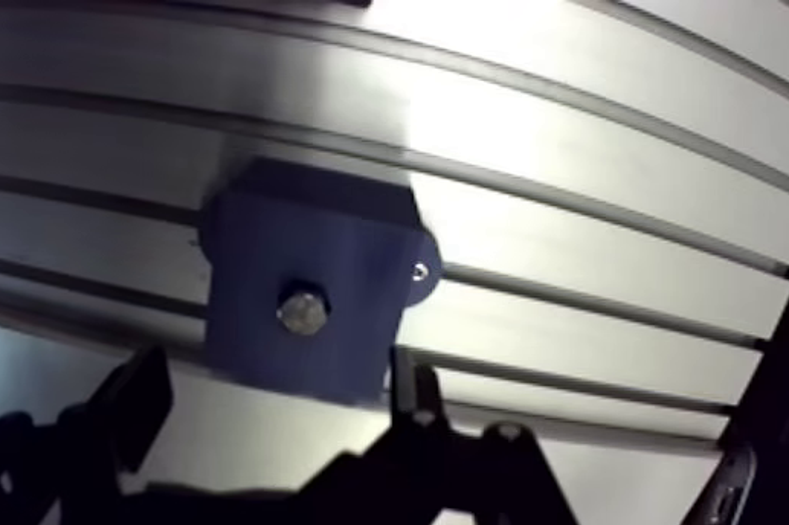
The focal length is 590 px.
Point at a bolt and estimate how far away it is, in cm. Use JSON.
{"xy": [302, 313], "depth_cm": 21.2}
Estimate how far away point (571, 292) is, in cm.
30.3
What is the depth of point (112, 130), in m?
0.256
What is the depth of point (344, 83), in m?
0.251
